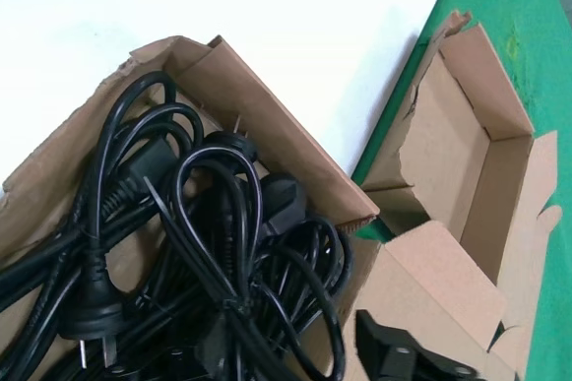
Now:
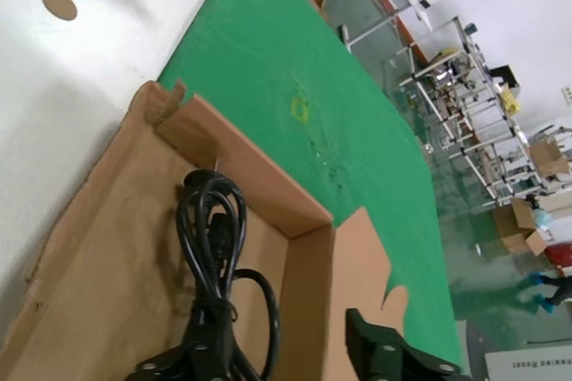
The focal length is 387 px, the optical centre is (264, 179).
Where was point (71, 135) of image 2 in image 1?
[396, 36]
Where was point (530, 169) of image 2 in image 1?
out of view
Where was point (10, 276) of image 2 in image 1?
[374, 106]
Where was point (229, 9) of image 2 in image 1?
out of view
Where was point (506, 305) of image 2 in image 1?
out of view
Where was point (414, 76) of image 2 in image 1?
out of view
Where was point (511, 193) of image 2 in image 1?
out of view
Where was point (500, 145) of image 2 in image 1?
out of view
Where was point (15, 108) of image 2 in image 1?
[377, 15]
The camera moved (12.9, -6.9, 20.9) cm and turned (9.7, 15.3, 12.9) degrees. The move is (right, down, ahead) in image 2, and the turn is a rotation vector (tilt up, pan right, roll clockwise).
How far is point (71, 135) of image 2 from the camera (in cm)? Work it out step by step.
Match in image 1: (396, 36)
Lens distortion: small
With the camera's turn undone = (396, 36) rotated by (-9.7, -15.3, -12.9) degrees = (260, 99)
Shift in x = 260 - 71 = 189 px
Pixels from centre = 260 - 264 = -4 px
Depth = (focal length · move right - pixels from centre · move ahead) / shift = (387 · 12.9 - (-4) · 20.9) / 189 = (4992.3 - (-83.6)) / 189 = 5075.9 / 189 = 26.9 cm
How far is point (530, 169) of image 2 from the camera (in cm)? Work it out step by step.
Match in image 1: out of view, so can't triangulate
Depth ≈ 460.6 cm
